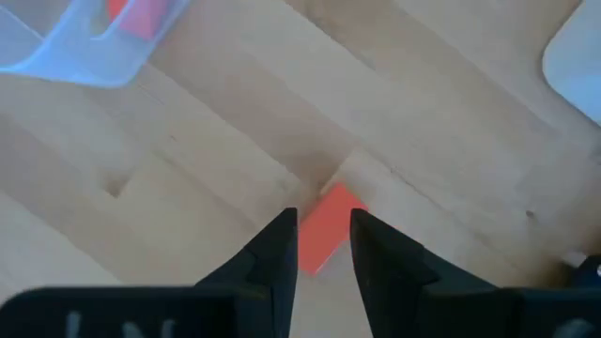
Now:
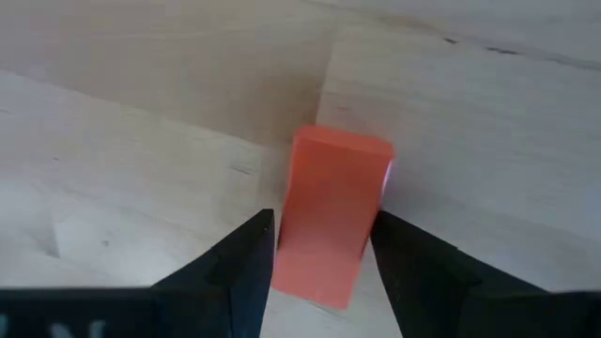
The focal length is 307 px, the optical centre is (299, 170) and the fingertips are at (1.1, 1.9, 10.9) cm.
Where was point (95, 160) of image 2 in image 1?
[200, 148]
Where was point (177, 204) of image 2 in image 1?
[235, 191]
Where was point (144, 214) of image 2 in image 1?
[208, 190]
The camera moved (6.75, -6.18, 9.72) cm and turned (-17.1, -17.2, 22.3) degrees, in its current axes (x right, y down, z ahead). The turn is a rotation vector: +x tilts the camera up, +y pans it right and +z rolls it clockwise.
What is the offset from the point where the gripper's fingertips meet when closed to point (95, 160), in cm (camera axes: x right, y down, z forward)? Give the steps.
Match in image 1: (200, 148)
Lens distortion: small
Corrected for the turn = (200, 148) rotated by (17.1, 17.2, -22.3) degrees = (273, 79)
Disparity in x = 273 − 95 = 178 px
Pixels from centre = 273 − 299 = -26 px
Depth = (focal length × move right − pixels from centre × move ahead) / disparity = (307 × 6.75 − (-26) × 9.72) / 178 = (2072.25 − (-252.72)) / 178 = 2324.97 / 178 = 13.1 cm
Right of the camera = (x − centre x) × depth / focal length = (95 − 299) × 13.1 / 307 = -8.7 cm
Down from the camera = (y − centre y) × depth / focal length = (160 − 170) × 13.1 / 307 = -0.4 cm
Offset = (right, down, depth) − fingertips = (-8.7, -0.4, 13.1) − (1.1, 1.9, 10.9) = (-9.8, -2.3, 2.2) cm
Between the fingers? no
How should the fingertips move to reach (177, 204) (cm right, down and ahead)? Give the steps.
Match in image 1: (235, 191)
Lens distortion: small
Corrected for the turn = (235, 191) rotated by (17.1, 17.2, -22.3) degrees = (321, 105)
Disparity in x = 321 − 177 = 144 px
Pixels from centre = 321 − 299 = 22 px
Depth = (focal length × move right − pixels from centre × move ahead) / disparity = (307 × 6.75 − 22 × 9.72) / 144 = (2072.25 − 213.84) / 144 = 1858.41 / 144 = 12.9 cm
Right of the camera = (x − centre x) × depth / focal length = (177 − 299) × 12.9 / 307 = -5.1 cm
Down from the camera = (y − centre y) × depth / focal length = (204 − 170) × 12.9 / 307 = 1.4 cm
Offset = (right, down, depth) − fingertips = (-5.1, 1.4, 12.9) − (1.1, 1.9, 10.9) = (-6.2, -0.5, 2.0) cm
Between the fingers? no
